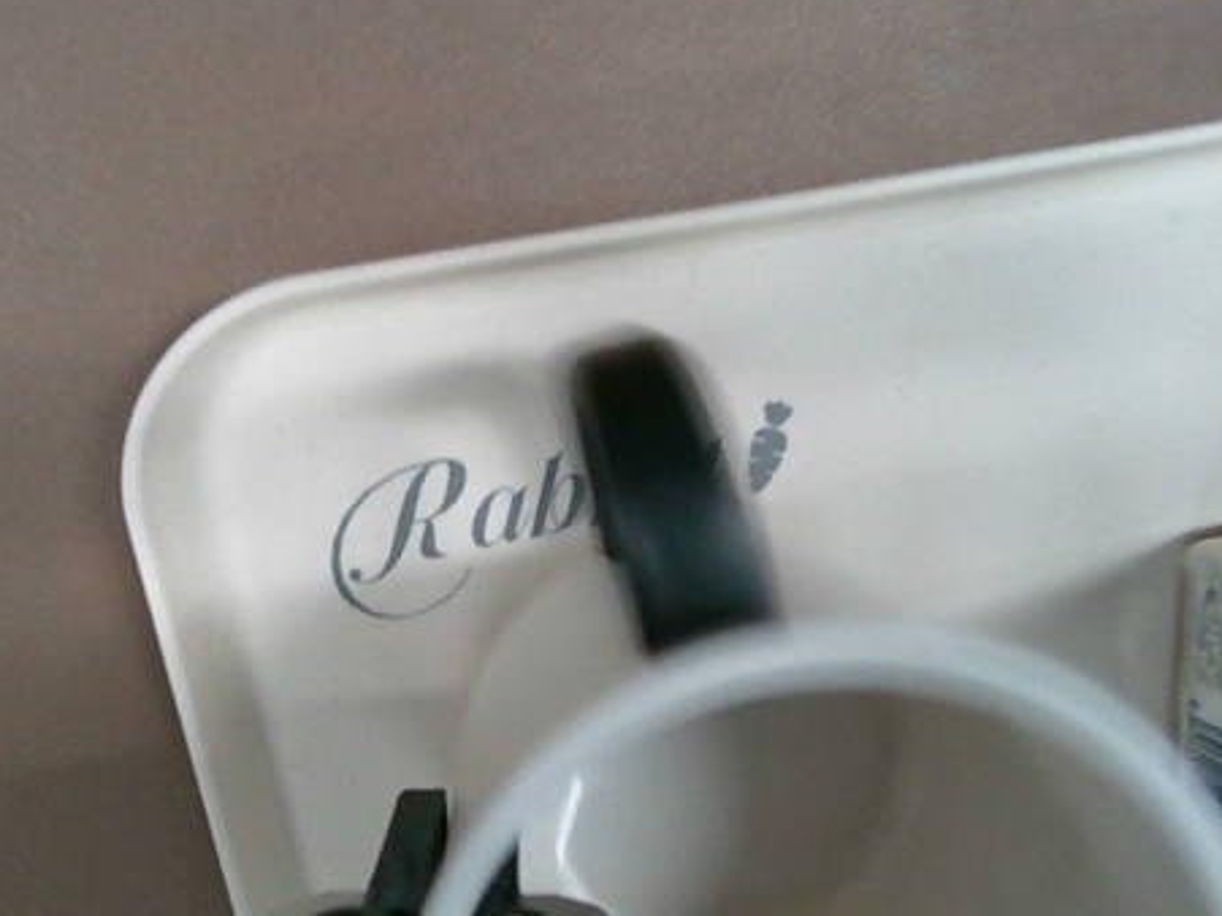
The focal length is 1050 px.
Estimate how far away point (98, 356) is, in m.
0.171
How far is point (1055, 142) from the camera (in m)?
0.191
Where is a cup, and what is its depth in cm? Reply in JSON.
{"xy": [925, 814], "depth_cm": 18.2}
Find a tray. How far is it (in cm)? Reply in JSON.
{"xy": [1028, 372], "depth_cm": 19.9}
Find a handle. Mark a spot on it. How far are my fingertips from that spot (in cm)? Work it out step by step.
Where the fingertips would meet: pixel (454, 891), depth ≈ 16.4 cm
Handle: pixel (678, 535), depth ≈ 14.5 cm
Forward = object depth - fingertip depth = 14.5 - 16.4 = -1.9 cm
Right of the fingertips ≈ 3.2 cm
Down from the fingertips ≈ -5.7 cm
Total distance = sqrt(forward^2 + right^2 + down^2) = sqrt((-1.9)^2 + 3.2^2 + (-5.7)^2) = 6.8 cm
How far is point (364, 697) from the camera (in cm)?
18.8
